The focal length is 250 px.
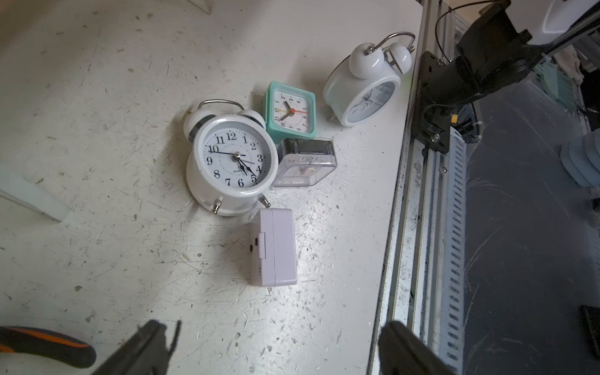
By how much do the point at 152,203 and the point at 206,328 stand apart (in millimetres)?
117

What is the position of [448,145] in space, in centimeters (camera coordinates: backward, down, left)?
(-43.9, -6.3, -23.7)

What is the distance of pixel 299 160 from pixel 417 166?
23.3cm

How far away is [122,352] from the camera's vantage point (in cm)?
6.9

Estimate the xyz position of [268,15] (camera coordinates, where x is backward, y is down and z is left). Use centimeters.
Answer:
(-36.3, -23.1, 4.7)

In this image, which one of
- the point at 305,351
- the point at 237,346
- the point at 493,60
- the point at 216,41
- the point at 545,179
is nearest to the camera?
the point at 237,346

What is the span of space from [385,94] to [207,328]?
0.311 metres

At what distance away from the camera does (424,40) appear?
0.530 m

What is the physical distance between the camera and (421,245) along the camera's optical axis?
35.6cm

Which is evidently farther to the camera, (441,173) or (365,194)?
(441,173)

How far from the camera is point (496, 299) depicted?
0.383m

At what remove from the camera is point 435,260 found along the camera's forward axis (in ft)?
1.164

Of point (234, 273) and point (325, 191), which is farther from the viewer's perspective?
point (325, 191)

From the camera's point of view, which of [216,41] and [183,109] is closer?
[183,109]

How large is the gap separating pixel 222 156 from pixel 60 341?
0.563ft

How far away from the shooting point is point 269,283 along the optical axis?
7.60 inches

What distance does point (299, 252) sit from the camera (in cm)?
27.5

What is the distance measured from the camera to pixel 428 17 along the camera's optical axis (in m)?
0.565

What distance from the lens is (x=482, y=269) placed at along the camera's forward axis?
0.389 metres

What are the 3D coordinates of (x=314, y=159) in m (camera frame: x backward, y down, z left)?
(-0.254, -0.026, -0.013)

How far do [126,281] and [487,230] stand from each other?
486mm

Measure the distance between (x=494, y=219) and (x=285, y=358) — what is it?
0.393 metres

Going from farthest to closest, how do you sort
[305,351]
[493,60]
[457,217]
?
1. [457,217]
2. [493,60]
3. [305,351]
